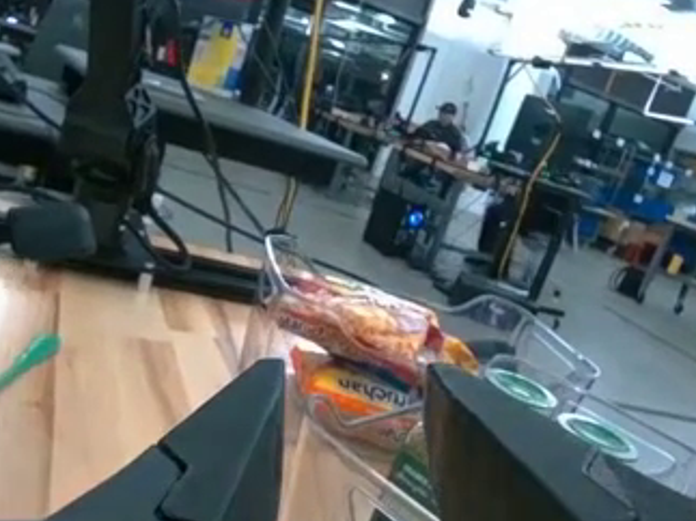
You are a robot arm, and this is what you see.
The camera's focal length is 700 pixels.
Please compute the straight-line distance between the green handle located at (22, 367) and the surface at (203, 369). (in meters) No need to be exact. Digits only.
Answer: 0.13
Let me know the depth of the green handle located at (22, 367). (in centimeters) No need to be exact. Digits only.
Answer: 42
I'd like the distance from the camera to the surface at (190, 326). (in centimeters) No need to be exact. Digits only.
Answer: 57
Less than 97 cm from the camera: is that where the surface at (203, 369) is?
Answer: Yes.
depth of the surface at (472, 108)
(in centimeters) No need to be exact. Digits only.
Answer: 498
